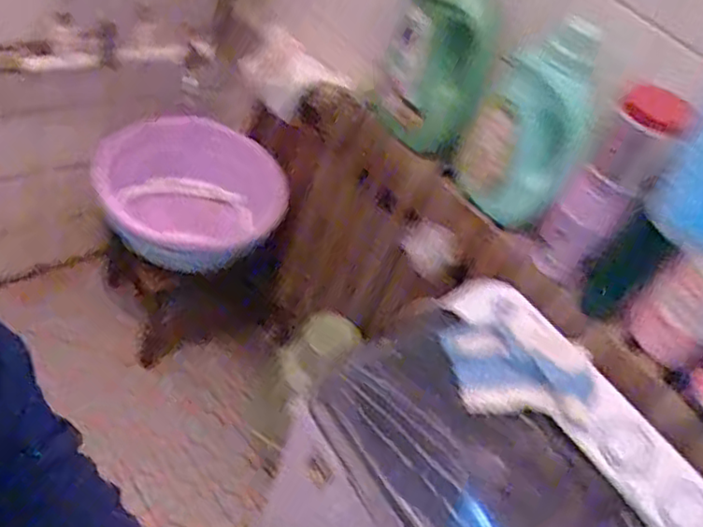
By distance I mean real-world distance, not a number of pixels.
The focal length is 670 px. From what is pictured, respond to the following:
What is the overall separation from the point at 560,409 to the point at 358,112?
0.58 meters

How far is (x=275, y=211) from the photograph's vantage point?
1339mm

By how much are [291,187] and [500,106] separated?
0.51 metres

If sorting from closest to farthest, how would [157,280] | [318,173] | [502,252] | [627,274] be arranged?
[627,274] → [502,252] → [318,173] → [157,280]

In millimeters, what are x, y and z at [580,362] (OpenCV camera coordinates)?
(293, 126, 858)

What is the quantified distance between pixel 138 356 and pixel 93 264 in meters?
0.22

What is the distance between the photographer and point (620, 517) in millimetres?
778

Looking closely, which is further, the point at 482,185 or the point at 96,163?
the point at 96,163

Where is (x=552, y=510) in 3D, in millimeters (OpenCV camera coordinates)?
(228, 279, 758)

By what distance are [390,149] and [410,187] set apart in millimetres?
72

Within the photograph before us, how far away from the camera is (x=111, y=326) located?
1469 mm

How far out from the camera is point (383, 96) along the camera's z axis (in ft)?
3.49

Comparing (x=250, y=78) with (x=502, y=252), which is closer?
(x=502, y=252)

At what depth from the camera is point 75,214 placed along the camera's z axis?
145.7 centimetres

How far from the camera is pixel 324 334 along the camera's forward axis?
1.26 m

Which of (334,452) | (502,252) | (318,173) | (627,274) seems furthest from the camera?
(318,173)

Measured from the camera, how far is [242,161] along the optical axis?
1360 mm

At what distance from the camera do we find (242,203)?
54.74 inches

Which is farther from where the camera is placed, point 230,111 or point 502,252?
point 230,111

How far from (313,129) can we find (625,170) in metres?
0.57

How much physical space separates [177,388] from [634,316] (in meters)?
0.96

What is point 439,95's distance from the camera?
101.1cm

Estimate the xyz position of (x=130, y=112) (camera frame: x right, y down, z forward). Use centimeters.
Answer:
(-45.4, -31.0, 137.6)
